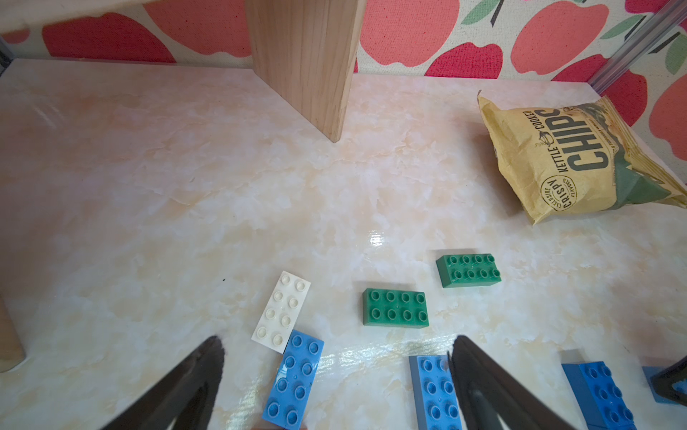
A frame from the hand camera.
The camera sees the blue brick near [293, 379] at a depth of 8 in.
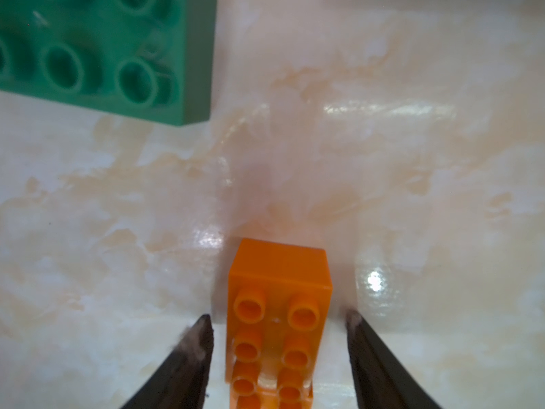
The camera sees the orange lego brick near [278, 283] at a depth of 3 in.
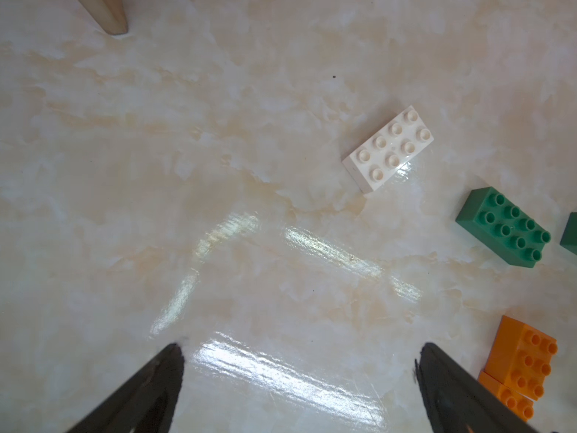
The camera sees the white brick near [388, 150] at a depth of 7 in.
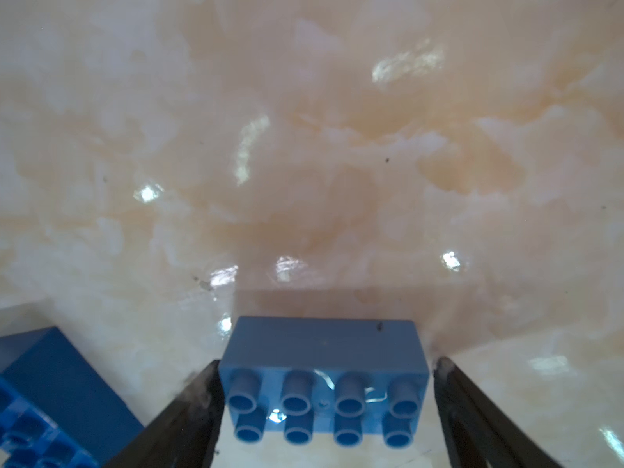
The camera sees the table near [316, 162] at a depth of 3 in.
